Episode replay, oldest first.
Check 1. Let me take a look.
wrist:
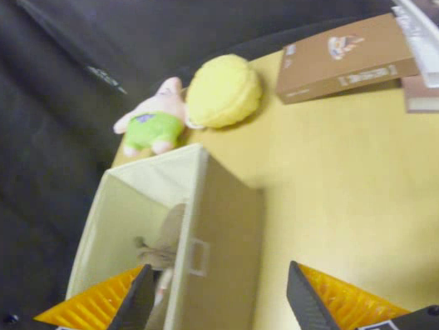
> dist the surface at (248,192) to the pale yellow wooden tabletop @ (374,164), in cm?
19.2 cm
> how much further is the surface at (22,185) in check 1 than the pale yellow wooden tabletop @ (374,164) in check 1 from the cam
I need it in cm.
27.9 cm
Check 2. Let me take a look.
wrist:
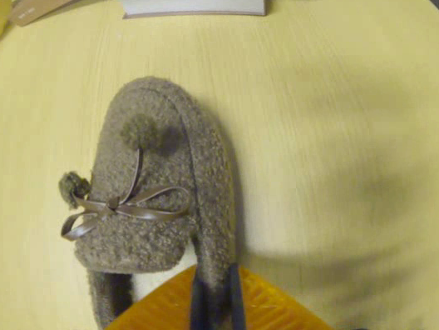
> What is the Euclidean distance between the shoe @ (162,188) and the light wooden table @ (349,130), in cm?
15.8 cm
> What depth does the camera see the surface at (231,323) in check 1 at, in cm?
27.1 cm
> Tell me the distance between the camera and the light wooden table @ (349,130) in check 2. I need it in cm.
20.5 cm
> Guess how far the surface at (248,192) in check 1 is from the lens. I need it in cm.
38.0 cm
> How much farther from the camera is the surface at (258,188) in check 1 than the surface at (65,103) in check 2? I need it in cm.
18.0 cm
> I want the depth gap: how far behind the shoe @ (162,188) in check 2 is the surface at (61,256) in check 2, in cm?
6.6 cm
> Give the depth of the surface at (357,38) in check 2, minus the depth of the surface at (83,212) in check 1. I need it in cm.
-55.4 cm
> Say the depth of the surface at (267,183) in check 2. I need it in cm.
20.3 cm
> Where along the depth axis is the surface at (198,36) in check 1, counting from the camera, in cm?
81.0 cm
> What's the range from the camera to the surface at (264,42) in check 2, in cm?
24.1 cm
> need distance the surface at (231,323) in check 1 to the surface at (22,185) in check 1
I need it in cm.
69.3 cm
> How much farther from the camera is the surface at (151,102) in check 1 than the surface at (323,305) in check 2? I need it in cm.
46.9 cm
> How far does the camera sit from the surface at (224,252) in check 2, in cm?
14.1 cm
